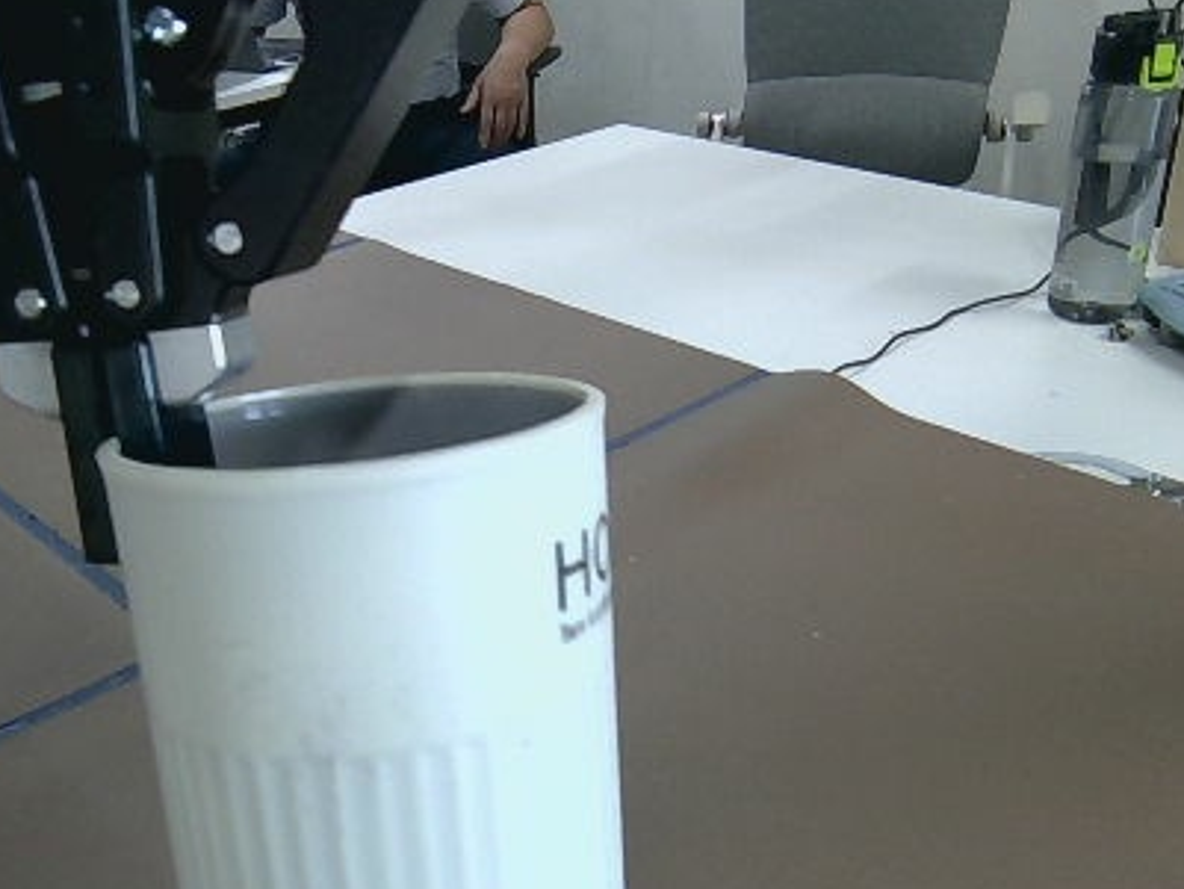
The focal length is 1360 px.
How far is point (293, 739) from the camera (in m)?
0.222
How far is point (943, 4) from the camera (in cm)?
223.5
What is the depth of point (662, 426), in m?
0.762
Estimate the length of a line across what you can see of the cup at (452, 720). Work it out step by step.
True span ≈ 8.1 cm
Edge pixels: (156, 746), (612, 706)
Span in the image = √((612 - 156)² + (746 - 706)²) = 458 px
